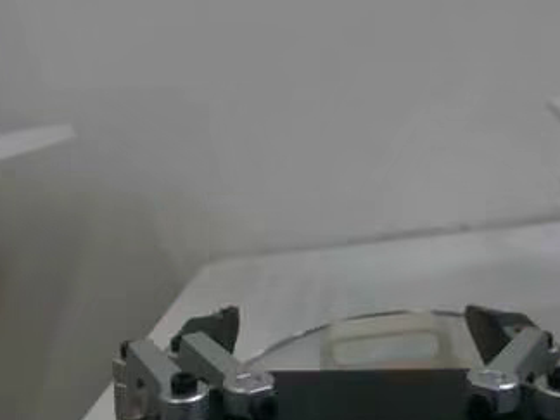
what's the real distance pixel [170, 234] to pixel [142, 289]
[1] 9.3 cm
[2] 34.3 cm
[3] 17.9 cm
[4] 66.0 cm
[1] 9.3 cm
What margin of depth does pixel [14, 408] have over pixel [170, 234]?
[1] 4.0 cm
[2] 6.9 cm
[3] 11.8 cm
[3] 11.8 cm
Could you tell me how far apart pixel [358, 270] and pixel [14, 408] really are?
[1] 59.8 cm
[2] 35.2 cm
[3] 101.6 cm
[4] 172.7 cm
[1] 59.8 cm
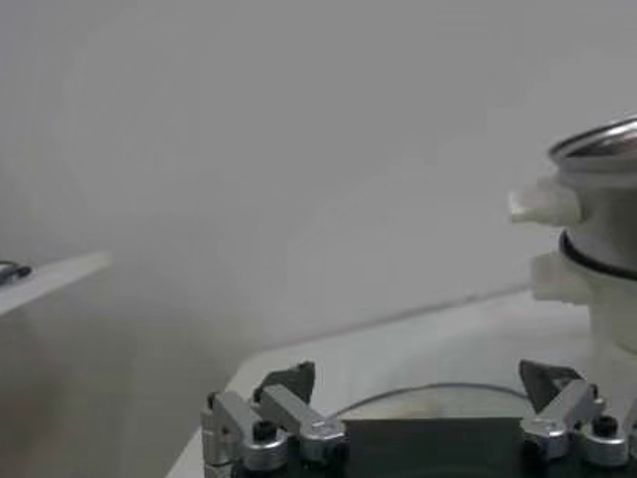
what's the real distance pixel [431, 91] to pixel [295, 80]
[1] 6.7 cm
[2] 11.0 cm
[3] 29.7 cm
[4] 18.0 cm
[4] 18.0 cm
Could you tell me how far apart pixel [451, 66] and pixel [175, 164] really are?
[1] 39.9 cm
[2] 63.8 cm
[1] 39.9 cm
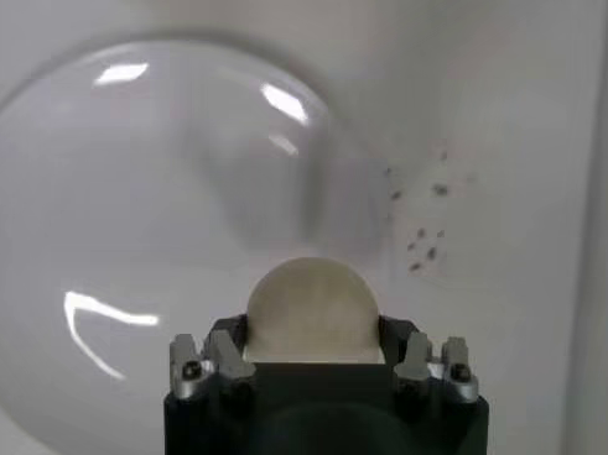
what's the real distance pixel [61, 249] to the plate at [53, 249]
0.5 cm.
Could you tell me how far apart pixel [342, 111] and pixel [95, 218] really are?
[1] 21.4 cm
[2] 11.5 cm
[1] 21.4 cm
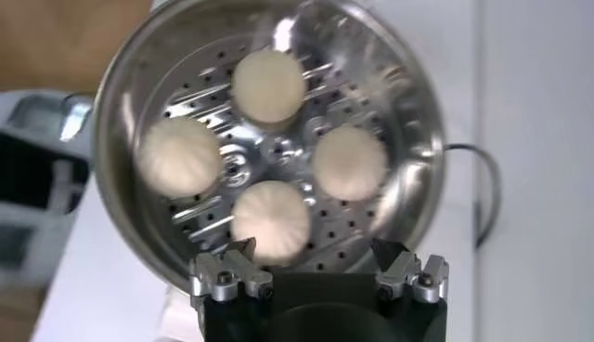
what's the real distance the steamer at [408, 149] to pixel [377, 312]
[1] 19.9 cm
[2] 208.1 cm
[3] 95.2 cm
[4] 43.6 cm
[1] 19.9 cm
Could you tell me how far apart pixel [564, 321] and pixel [466, 50] really are?
[1] 25.7 cm
[2] 49.2 cm
[2] 49.2 cm
